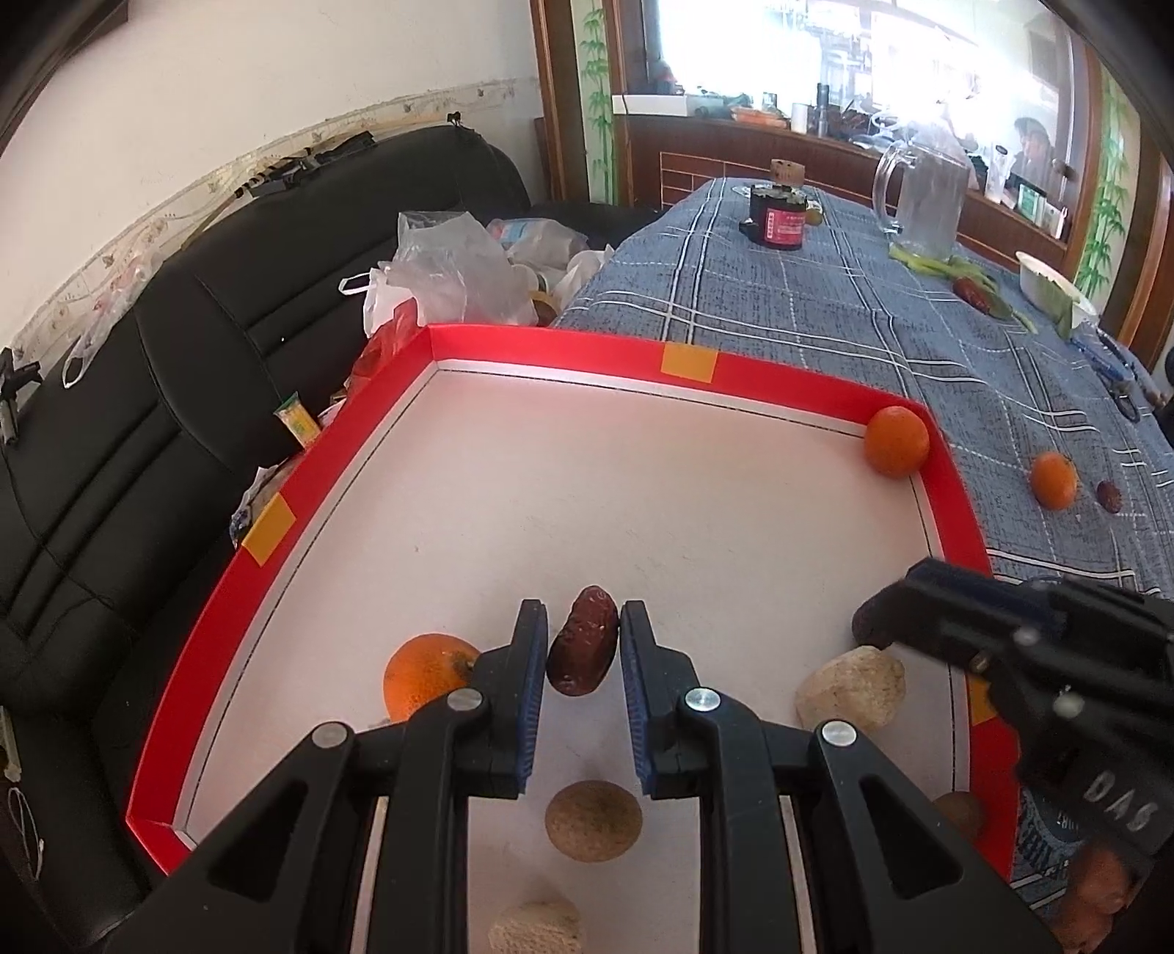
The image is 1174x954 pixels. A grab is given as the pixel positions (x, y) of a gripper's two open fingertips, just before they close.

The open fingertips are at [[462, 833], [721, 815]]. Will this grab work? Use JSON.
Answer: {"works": true}

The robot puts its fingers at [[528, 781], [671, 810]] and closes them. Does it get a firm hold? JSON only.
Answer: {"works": true}

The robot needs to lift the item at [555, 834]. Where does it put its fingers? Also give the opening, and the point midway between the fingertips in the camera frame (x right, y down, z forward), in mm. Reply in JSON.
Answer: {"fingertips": [[517, 855], [667, 779]], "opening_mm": 45, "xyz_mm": [3, 84, 96]}

